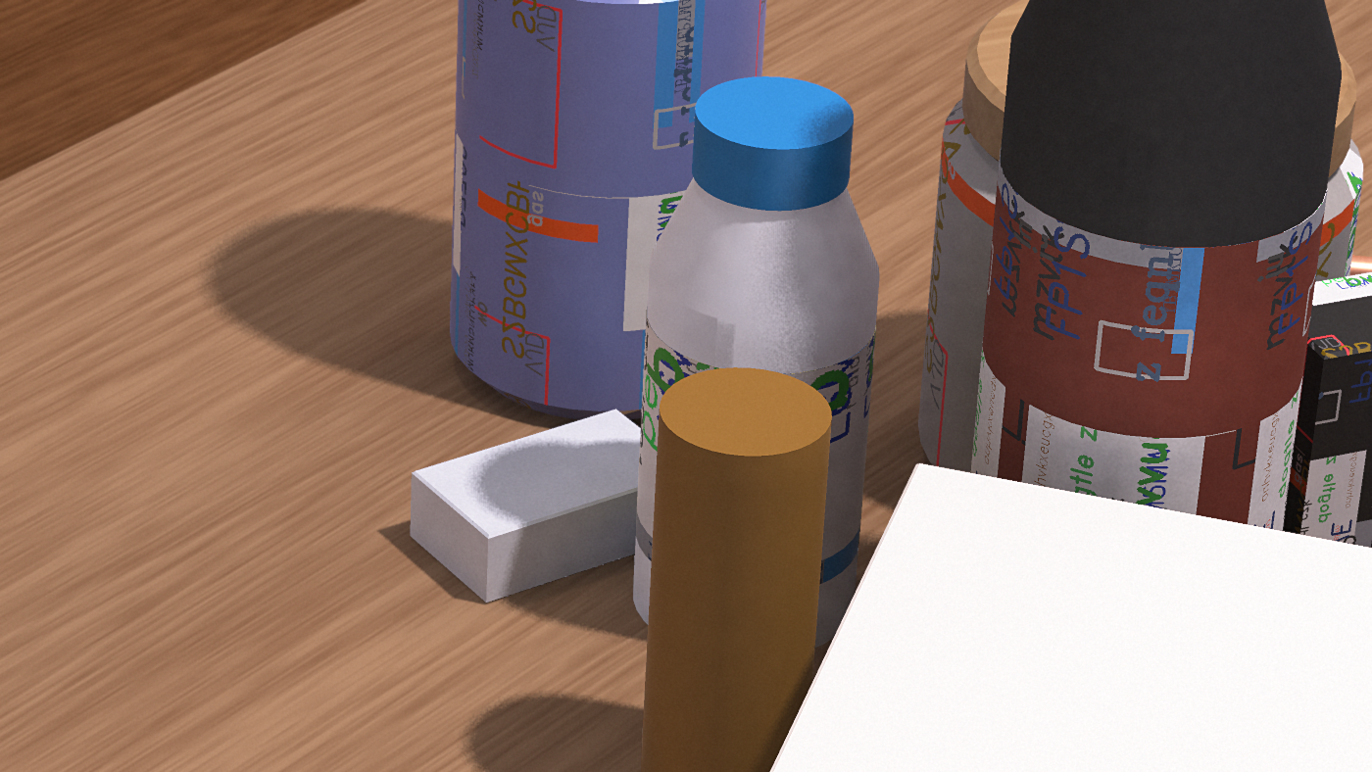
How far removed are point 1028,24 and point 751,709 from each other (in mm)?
136

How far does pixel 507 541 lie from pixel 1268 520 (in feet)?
0.502

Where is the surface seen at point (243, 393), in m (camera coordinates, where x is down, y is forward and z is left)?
(0.002, 1.005, 0.094)

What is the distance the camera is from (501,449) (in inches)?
37.77

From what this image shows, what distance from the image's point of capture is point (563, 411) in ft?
3.275

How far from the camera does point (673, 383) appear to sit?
0.903 m

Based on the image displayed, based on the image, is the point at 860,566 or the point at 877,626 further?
the point at 860,566

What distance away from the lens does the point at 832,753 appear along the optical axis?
77.6 cm

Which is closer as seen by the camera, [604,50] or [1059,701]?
[1059,701]

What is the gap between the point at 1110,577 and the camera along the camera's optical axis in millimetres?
827

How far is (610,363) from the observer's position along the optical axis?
988 mm

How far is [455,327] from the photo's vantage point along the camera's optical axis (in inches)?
39.78

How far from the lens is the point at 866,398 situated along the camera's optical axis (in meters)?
0.914

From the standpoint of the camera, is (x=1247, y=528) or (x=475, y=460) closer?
(x=1247, y=528)

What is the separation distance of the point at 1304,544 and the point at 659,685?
123mm

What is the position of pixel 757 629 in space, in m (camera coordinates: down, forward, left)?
(0.044, 0.859, -0.013)

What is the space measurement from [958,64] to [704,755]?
326 mm
